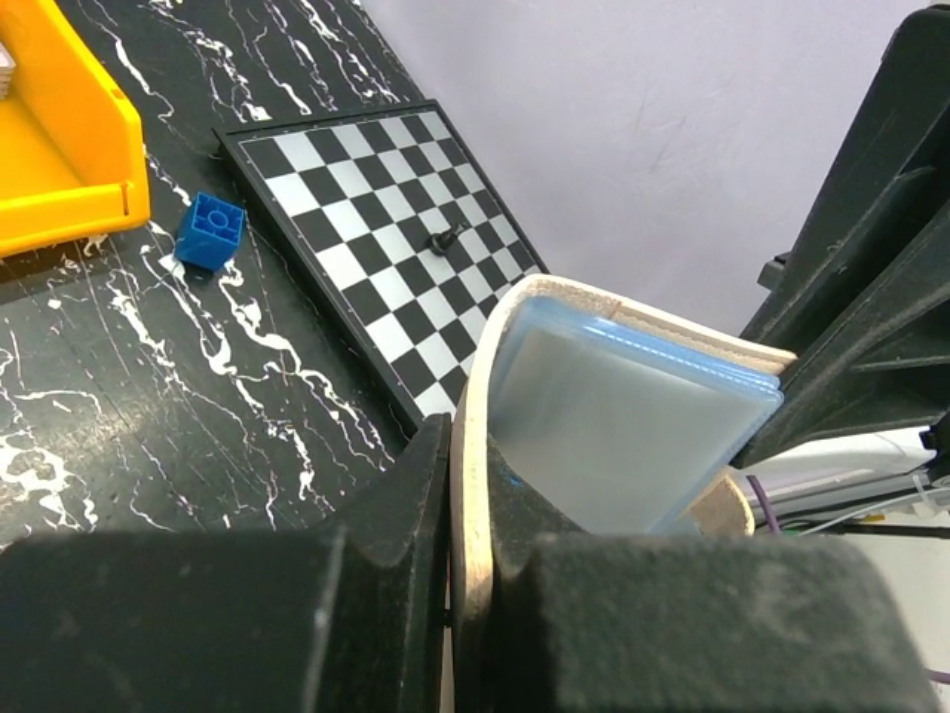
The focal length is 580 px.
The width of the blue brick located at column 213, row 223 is 0.040 m.
